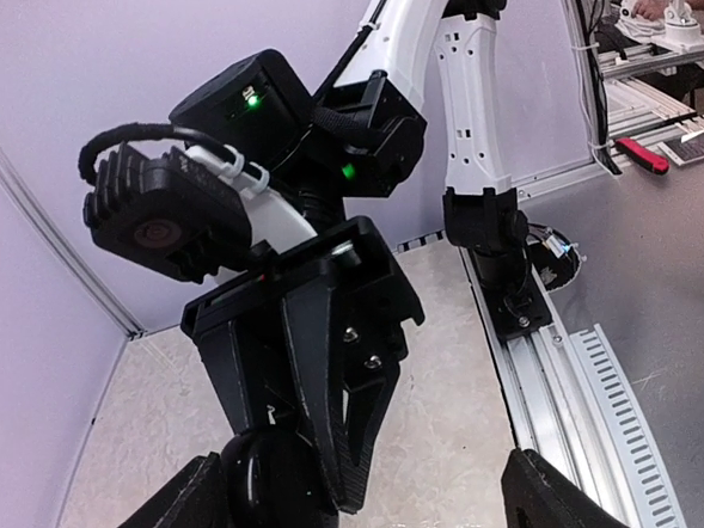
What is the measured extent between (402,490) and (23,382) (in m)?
0.662

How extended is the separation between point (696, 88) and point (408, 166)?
143.7cm

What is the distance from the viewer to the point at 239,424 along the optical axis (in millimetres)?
140

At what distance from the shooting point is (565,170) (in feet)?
2.128

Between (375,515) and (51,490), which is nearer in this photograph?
(375,515)

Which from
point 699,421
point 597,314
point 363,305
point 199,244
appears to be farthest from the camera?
point 597,314

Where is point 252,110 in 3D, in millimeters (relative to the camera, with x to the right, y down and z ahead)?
(-51, -78, 202)

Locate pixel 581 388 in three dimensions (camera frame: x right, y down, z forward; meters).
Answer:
(0.234, 0.127, 0.375)

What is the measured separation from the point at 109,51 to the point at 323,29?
34.1 centimetres

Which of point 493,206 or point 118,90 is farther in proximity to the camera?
point 118,90

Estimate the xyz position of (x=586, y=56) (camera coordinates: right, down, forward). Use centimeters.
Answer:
(35.2, -31.5, 51.8)

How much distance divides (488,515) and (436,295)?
308mm

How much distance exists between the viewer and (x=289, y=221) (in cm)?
17.0

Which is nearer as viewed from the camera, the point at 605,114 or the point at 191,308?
the point at 191,308

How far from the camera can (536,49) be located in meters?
0.539

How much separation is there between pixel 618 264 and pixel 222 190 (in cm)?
50.6

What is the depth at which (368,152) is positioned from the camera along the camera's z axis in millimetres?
251

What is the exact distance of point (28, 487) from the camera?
491 mm

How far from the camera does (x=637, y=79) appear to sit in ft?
2.642

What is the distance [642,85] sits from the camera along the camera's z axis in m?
0.776

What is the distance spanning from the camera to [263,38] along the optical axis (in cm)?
54.0

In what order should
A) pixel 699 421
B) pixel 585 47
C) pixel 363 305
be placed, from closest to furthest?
pixel 363 305 → pixel 699 421 → pixel 585 47

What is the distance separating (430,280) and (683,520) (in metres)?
0.446
